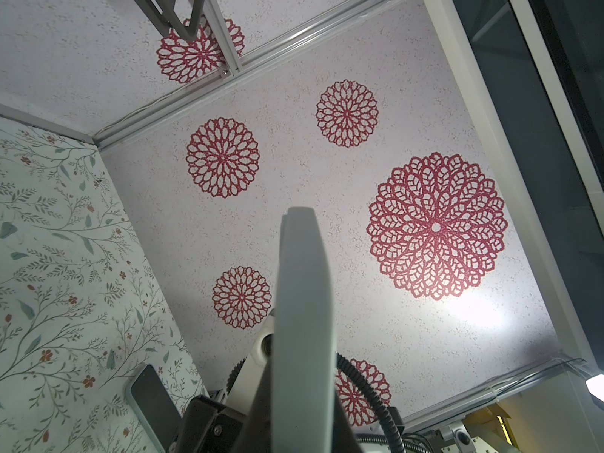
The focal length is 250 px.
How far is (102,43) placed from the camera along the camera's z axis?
1.499 ft

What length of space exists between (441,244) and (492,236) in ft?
0.468

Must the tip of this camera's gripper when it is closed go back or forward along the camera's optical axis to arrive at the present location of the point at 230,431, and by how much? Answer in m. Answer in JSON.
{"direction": "back", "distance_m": 0.030}

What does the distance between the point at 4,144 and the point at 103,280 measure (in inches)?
10.59

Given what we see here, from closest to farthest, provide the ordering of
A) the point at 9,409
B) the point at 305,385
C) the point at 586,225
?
the point at 305,385, the point at 9,409, the point at 586,225

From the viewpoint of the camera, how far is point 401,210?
0.717 metres

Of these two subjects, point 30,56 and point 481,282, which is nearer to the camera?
point 30,56

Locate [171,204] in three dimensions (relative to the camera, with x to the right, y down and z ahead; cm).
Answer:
(-37.0, -6.0, 71.2)

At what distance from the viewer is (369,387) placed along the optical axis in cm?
23.3

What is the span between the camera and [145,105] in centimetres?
66.5

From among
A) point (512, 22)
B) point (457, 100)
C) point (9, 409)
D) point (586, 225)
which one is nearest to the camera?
point (9, 409)

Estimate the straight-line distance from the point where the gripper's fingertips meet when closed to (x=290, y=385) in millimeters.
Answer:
44

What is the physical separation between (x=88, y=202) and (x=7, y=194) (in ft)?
0.495

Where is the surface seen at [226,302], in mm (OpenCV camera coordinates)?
(-218, 205, 728)

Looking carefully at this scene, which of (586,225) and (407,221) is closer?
(407,221)

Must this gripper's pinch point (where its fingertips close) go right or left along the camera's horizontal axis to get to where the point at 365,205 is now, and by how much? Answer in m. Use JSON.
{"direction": "right", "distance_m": 0.179}

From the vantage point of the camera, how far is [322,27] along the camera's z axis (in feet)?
2.167

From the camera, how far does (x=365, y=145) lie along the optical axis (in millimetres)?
705

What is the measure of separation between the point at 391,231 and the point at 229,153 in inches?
19.58

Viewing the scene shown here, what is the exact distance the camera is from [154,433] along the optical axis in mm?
458

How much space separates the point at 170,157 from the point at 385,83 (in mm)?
624

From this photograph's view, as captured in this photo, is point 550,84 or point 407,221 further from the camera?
point 550,84

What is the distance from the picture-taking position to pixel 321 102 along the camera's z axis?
69.6cm

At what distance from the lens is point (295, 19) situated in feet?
2.041

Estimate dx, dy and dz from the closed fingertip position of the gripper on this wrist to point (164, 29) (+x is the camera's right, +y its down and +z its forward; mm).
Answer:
(-195, -317, 265)

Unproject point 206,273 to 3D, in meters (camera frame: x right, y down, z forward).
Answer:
(-0.276, 0.125, 0.724)

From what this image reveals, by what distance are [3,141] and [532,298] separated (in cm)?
124.3
